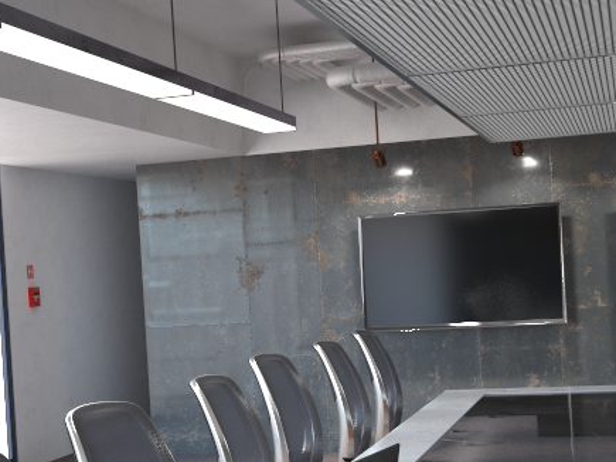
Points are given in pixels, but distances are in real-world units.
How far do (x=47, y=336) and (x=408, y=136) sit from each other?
11.8 feet

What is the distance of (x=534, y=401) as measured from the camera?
273 inches

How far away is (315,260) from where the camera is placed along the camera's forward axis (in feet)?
34.6

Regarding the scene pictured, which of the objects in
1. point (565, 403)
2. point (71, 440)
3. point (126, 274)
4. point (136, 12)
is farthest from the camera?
point (126, 274)

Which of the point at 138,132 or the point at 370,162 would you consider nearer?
the point at 138,132

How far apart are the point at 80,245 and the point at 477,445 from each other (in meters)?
6.99

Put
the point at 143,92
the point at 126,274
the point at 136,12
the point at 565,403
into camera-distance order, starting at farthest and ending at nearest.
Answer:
the point at 126,274, the point at 136,12, the point at 565,403, the point at 143,92

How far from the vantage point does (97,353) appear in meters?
11.9

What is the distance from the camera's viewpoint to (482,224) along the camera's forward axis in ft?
33.1

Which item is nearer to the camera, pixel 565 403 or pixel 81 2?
pixel 565 403

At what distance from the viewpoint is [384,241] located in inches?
404

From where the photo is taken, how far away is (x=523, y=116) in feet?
23.0

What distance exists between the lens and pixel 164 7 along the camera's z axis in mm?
8464

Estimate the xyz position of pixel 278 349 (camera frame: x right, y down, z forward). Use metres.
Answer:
(-0.25, 1.00, 10.61)

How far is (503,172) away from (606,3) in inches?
246

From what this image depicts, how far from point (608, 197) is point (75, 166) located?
4.41 meters

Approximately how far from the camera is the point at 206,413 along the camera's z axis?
4569 mm

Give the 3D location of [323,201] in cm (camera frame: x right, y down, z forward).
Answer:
(13, -24, 1053)

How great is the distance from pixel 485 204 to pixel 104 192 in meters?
4.08

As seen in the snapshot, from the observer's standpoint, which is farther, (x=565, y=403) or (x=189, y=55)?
(x=189, y=55)

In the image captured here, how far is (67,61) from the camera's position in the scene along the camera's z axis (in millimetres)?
5100

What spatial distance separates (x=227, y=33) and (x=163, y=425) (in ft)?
11.5

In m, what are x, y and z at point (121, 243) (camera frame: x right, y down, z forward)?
(-1.90, 0.12, 12.71)
